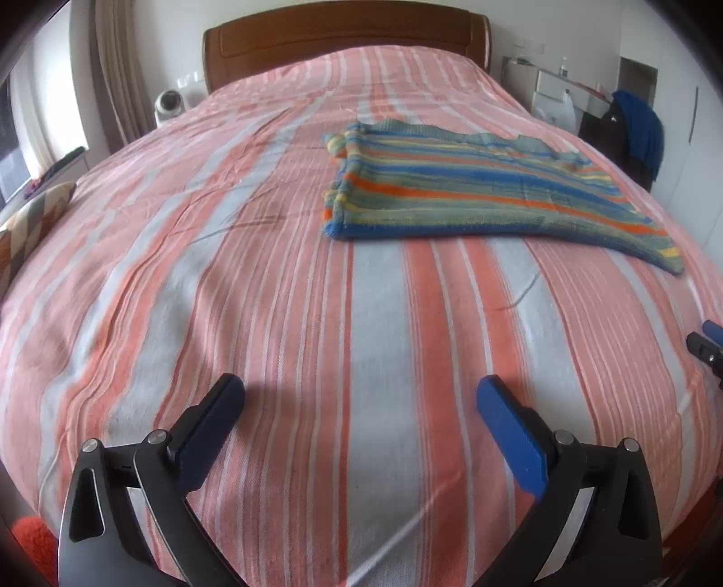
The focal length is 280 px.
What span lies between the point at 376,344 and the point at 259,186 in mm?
180

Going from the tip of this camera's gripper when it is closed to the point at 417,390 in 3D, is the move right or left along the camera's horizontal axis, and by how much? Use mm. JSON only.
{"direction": "right", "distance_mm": 22}

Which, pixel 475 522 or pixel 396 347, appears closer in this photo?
pixel 475 522

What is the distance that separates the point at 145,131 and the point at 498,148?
2.424 meters

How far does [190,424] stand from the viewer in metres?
0.067

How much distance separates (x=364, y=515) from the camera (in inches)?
2.78

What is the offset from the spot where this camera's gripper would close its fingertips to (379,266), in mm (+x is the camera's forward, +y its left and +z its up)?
(12, -11, 51)

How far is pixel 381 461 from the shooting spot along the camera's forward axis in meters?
0.083

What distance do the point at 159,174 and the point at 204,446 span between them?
384 millimetres

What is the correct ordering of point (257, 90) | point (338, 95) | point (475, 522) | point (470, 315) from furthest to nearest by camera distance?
point (257, 90) > point (338, 95) > point (470, 315) > point (475, 522)

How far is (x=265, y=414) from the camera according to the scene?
9.4 cm

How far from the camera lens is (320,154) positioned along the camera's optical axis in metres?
0.263

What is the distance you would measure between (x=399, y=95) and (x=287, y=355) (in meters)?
0.781

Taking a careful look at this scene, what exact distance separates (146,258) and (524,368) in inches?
9.51

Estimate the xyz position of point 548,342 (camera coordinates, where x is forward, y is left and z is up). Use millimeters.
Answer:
(106, -88, -20)

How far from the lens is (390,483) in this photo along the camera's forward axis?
0.078 m

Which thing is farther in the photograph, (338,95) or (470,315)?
(338,95)

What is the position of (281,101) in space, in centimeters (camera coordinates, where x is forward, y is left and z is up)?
(61.9, 21.7, 55.3)

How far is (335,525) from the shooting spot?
2.69 inches

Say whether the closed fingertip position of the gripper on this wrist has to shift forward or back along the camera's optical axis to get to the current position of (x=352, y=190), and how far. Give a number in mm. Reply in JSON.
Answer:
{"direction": "forward", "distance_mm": 43}

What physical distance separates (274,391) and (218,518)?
5.7 centimetres

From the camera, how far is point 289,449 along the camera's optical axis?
0.282 feet

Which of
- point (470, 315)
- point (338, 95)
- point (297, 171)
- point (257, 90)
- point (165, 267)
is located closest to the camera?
point (470, 315)

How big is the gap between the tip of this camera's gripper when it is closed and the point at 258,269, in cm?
7.5

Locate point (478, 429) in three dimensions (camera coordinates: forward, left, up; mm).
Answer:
(87, -44, -48)

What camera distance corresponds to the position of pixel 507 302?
122 mm

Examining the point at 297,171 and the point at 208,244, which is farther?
the point at 297,171
